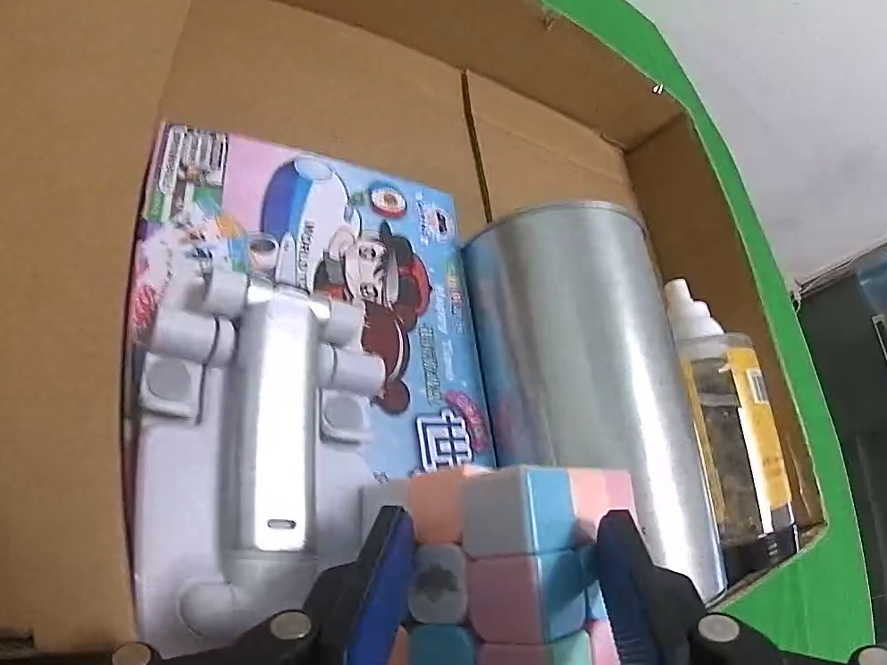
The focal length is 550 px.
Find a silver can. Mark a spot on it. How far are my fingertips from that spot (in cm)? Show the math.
Where the fingertips would meet: pixel (500, 518), depth ≈ 13.1 cm
Silver can: pixel (581, 368), depth ≈ 19.1 cm
Ahead = object depth − fingertip depth = 19.1 − 13.1 = 6.0 cm
Right of the fingertips ≈ 2.8 cm
Down from the fingertips ≈ -3.7 cm
Straight-line distance = √(ahead² + right² + down²) = √(6.0² + 2.8² + (-3.7)²) = 7.6 cm
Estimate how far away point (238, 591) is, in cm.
10.4
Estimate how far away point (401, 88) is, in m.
0.286
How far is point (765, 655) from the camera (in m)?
0.067
